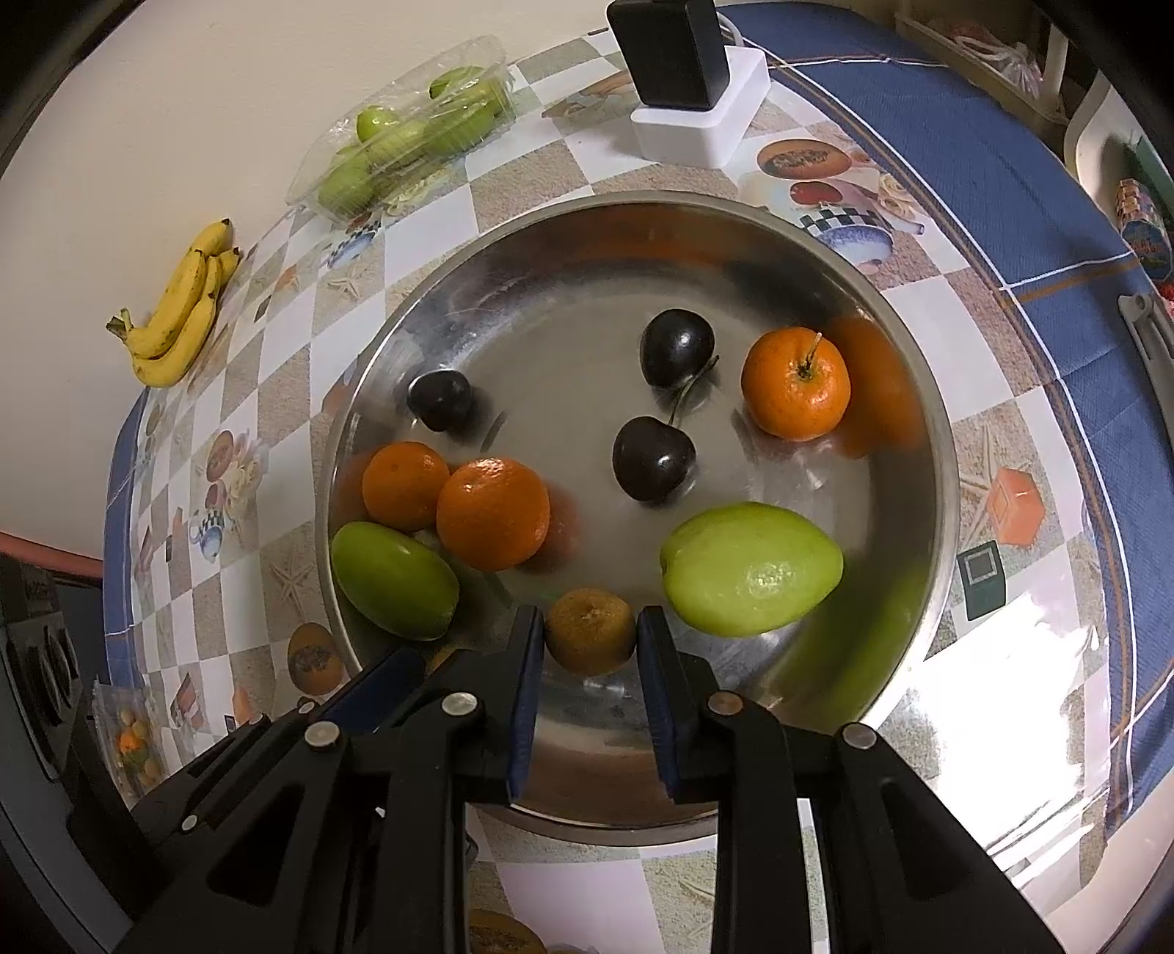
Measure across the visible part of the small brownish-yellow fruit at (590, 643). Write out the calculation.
Real size: about 2.5 cm
Opposite edges: (590, 587), (590, 676)
Apparent size = 676 - 587 = 89 px
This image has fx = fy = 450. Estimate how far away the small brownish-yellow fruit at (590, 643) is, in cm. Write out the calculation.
Depth = focal length * real size / apparent size = 450 * 2.5 / 89 = 12.6 cm
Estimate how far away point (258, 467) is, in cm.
24.4
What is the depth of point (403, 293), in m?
0.222
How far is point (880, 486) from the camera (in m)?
0.124
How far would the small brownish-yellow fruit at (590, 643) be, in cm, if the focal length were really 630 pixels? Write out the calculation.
Depth = focal length * real size / apparent size = 630 * 2.5 / 89 = 17.7 cm
